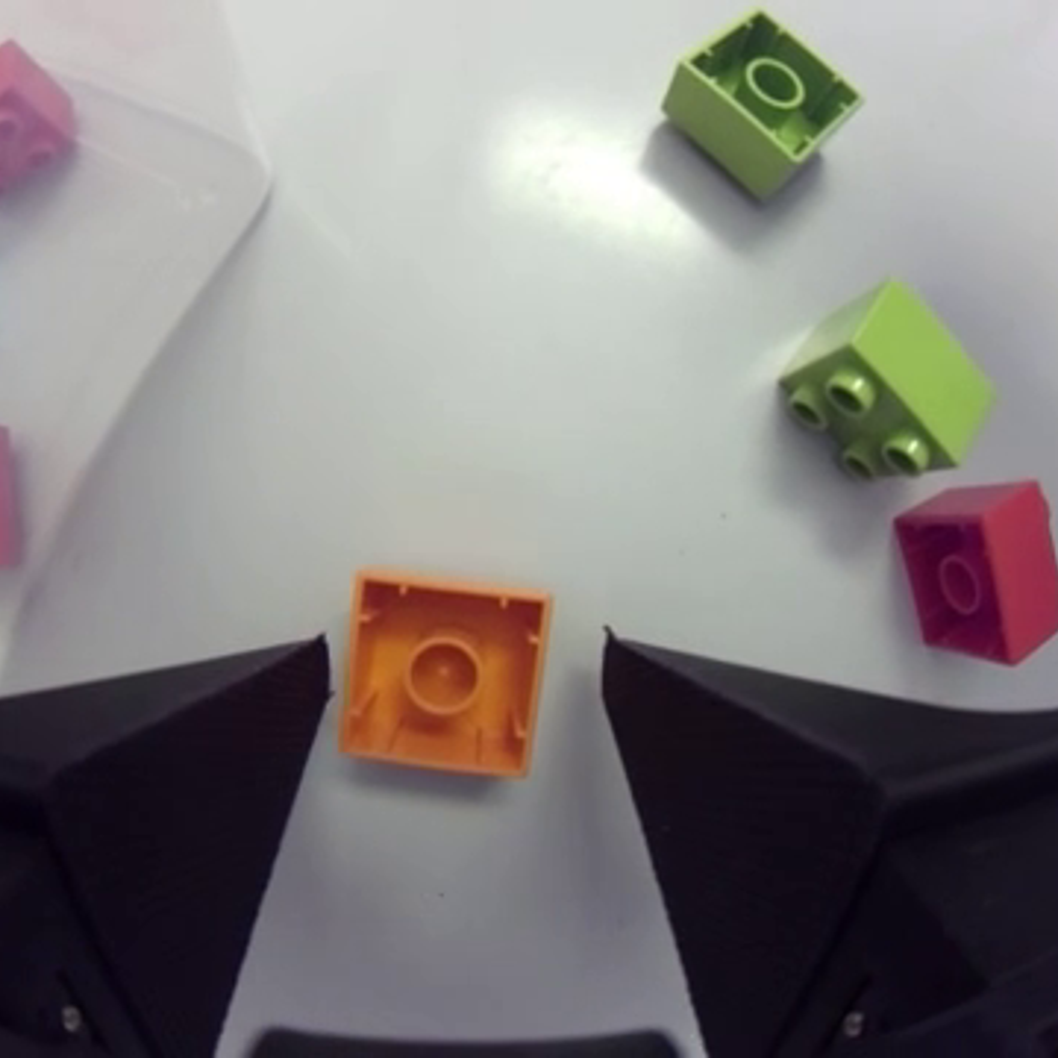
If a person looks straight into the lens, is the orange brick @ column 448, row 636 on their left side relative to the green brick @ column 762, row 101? No.
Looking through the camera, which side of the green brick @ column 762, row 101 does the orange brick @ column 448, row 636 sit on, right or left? Left.
